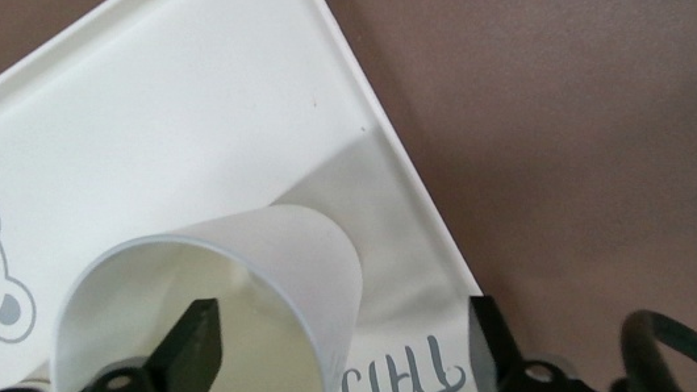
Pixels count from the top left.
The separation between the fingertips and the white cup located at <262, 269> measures 0.045 metres.
